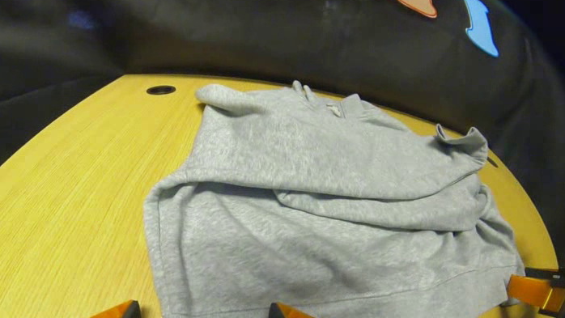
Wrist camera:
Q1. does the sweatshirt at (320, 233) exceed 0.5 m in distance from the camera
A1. no

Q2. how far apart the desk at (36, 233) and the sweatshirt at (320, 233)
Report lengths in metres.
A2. approx 0.234 m

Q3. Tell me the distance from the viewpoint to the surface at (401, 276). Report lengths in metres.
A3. It's roughly 0.167 m from the lens.

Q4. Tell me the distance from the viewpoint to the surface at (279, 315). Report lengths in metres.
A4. Maybe 0.113 m.

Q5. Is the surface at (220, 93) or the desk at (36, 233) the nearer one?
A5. The desk at (36, 233) is in front.

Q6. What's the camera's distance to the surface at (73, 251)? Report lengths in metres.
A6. 0.131 m.

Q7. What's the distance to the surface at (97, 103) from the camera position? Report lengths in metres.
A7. I'd say 0.351 m.

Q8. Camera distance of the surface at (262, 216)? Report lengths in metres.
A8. That's 0.189 m.

